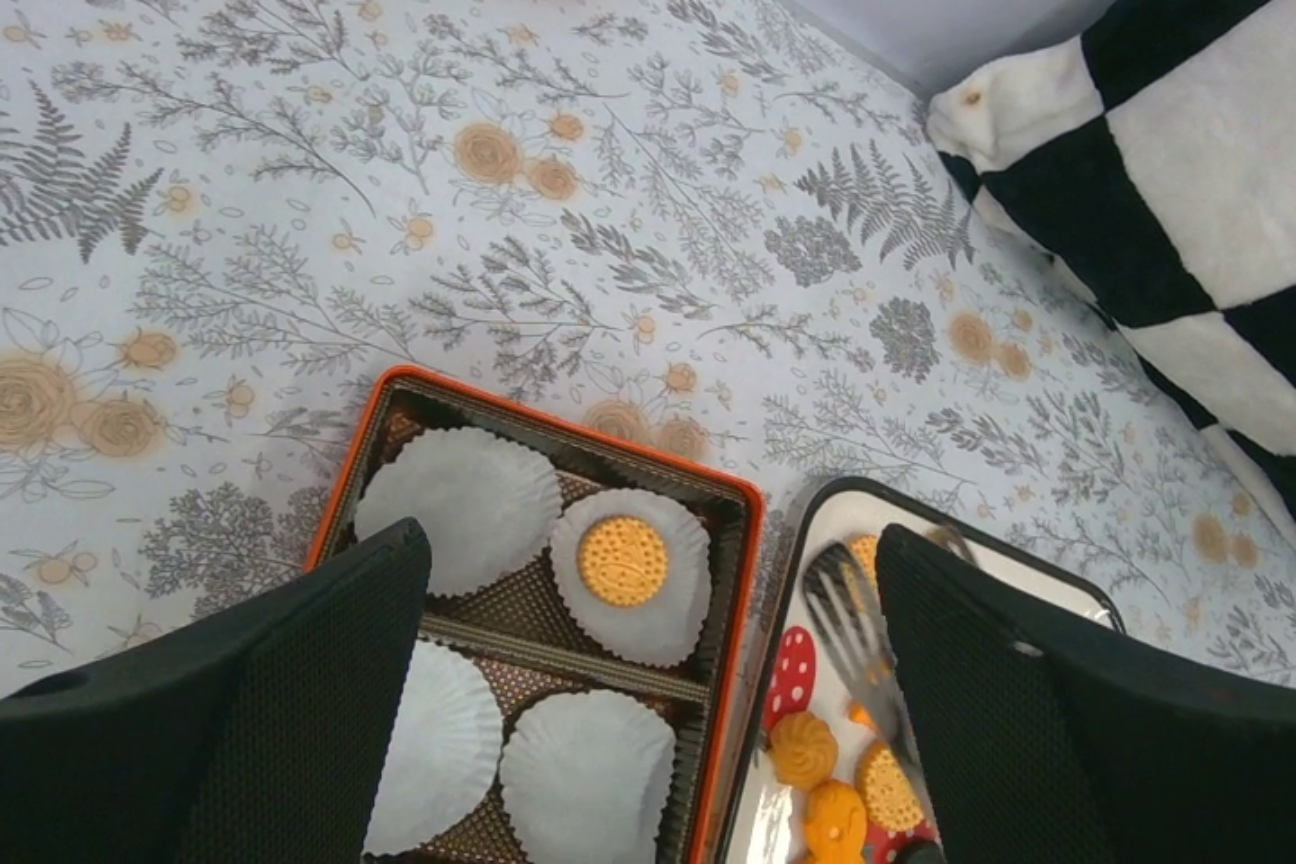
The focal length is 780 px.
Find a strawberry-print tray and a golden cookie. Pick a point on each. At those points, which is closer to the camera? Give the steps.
Strawberry-print tray: at (855, 504), depth ≈ 48.3 cm
Golden cookie: at (621, 549), depth ≈ 40.7 cm
Depths: 40.7 < 48.3
Closer: golden cookie
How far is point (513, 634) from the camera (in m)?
0.379
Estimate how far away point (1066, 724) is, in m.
0.080
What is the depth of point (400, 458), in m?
0.372
